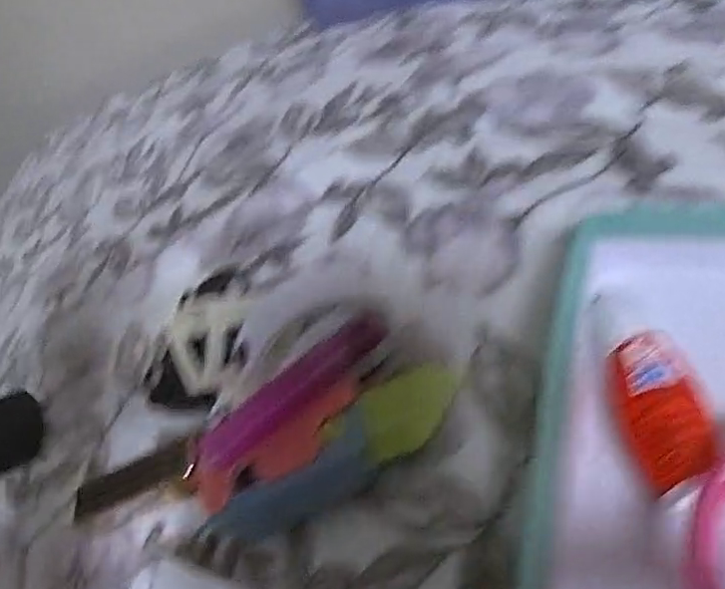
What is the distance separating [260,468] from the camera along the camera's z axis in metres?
0.209

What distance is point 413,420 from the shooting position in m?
0.204

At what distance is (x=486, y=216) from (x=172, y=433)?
171mm

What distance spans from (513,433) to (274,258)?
165mm

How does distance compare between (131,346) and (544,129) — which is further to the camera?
(131,346)

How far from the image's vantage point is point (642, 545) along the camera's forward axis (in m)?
0.151

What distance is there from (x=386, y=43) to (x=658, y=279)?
0.305 metres

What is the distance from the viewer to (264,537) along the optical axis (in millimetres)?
213

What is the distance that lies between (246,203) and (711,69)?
260 millimetres

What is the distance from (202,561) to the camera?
0.726 feet

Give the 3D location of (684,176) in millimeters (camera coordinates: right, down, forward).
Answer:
(133, -57, 236)

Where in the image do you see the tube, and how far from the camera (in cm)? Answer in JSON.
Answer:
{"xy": [661, 412], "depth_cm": 15.5}

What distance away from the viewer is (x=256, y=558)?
0.690ft

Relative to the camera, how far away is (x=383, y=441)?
20.2cm

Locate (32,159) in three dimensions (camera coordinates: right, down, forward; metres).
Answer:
(-0.444, -0.203, 0.725)

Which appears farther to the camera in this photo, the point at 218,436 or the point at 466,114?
the point at 466,114

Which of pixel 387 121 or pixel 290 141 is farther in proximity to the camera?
pixel 290 141

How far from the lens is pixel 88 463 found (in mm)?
290

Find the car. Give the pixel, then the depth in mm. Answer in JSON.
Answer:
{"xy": [202, 352], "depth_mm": 235}
